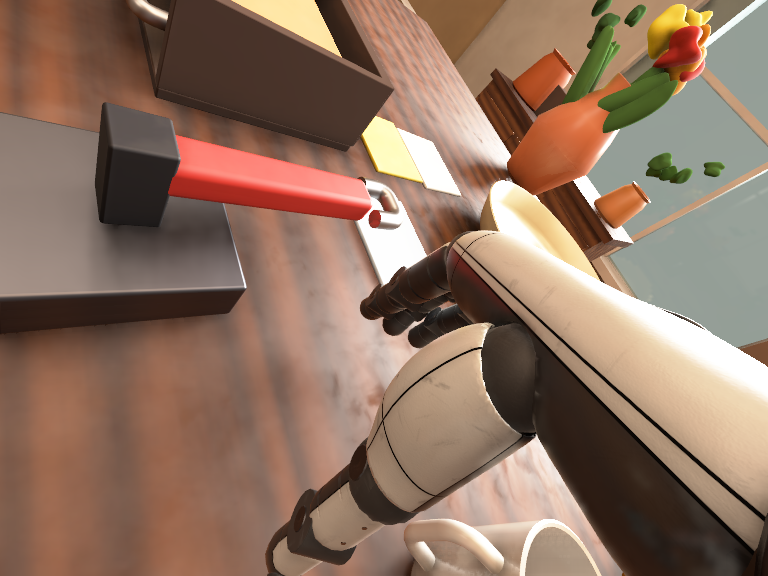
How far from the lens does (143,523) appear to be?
0.179 metres

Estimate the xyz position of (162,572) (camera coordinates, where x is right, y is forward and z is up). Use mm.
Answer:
(-110, 175, -141)

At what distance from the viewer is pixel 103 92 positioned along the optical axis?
289mm

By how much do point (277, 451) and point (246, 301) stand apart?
112 mm

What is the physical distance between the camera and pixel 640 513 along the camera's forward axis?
0.065 meters

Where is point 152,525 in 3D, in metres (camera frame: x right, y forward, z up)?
(-0.119, 0.181, -0.122)

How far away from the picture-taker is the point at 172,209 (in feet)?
0.755

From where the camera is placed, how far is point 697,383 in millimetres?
67

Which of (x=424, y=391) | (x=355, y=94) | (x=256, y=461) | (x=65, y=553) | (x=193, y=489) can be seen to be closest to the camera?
(x=424, y=391)

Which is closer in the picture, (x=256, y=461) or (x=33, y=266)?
(x=33, y=266)

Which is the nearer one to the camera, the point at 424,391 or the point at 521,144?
the point at 424,391

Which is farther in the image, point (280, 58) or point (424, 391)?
point (280, 58)

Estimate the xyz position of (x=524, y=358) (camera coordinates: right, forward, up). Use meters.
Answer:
(0.038, 0.095, -0.019)

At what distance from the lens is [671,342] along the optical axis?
0.075m

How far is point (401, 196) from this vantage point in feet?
1.648

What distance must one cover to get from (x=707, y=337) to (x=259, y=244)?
298mm

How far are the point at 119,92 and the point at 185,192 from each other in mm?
186

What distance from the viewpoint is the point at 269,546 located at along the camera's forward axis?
0.546 ft

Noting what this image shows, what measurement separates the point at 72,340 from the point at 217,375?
80 millimetres

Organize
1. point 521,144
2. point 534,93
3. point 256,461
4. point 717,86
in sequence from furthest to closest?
point 717,86
point 534,93
point 521,144
point 256,461

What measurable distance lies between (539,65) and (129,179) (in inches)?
84.77

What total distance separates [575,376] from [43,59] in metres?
0.411

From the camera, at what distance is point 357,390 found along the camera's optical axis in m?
0.296
